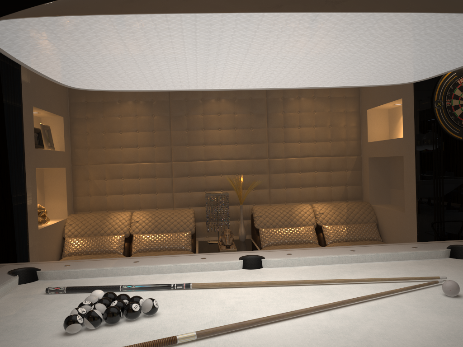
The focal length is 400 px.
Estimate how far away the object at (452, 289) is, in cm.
143.1
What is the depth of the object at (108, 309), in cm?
137.1
